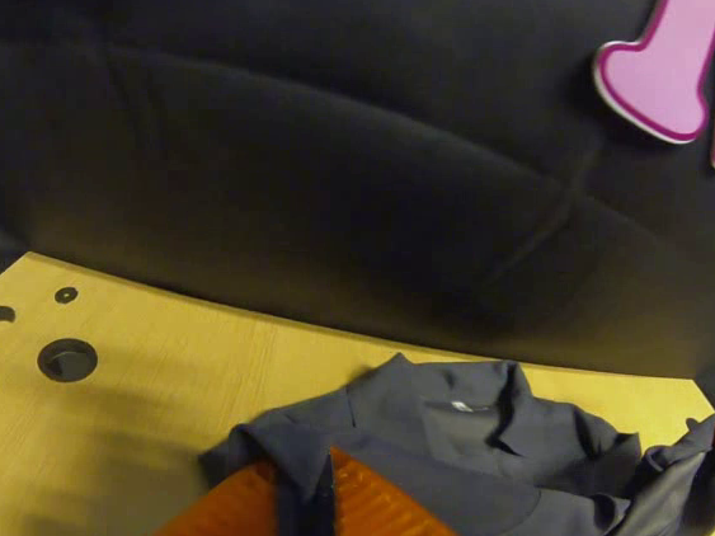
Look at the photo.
Give me the depth of the wooden table at pixel column 5, row 465. Answer in a sentence. Answer: The distance from the camera to the wooden table at pixel column 5, row 465 is 16.4 cm.
Hey, which is nearer the camera, the point at column 13, row 74 or the grey shirt at pixel column 501, row 454? Answer in a sentence. Answer: Weighing the point at column 13, row 74 against the grey shirt at pixel column 501, row 454 for camera distance, the nearer is the point at column 13, row 74.
Which has the larger distance to the camera, the point at column 412, row 20 or the point at column 158, row 339? Answer in a sentence. Answer: Seen from the camera, of the point at column 412, row 20 and the point at column 158, row 339 the further one is the point at column 158, row 339.
Does the point at column 561, row 358 lie beyond 56 cm of the camera? True or false? Answer: False.
